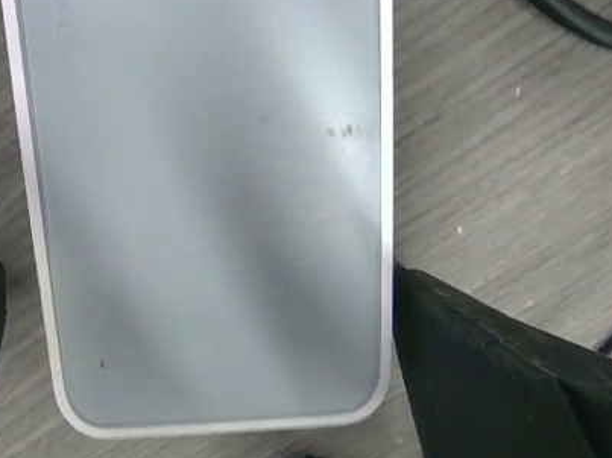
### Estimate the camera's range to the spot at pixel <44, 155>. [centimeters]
The spot at pixel <44, 155> sits about 11.5cm away.

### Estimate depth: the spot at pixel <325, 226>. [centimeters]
I'd say 12.7cm.

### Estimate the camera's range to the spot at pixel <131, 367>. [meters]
0.129m from the camera.

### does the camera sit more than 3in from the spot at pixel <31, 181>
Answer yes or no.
yes

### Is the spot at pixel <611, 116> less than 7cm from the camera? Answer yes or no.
no

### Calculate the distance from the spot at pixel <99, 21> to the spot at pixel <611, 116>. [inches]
~4.4in

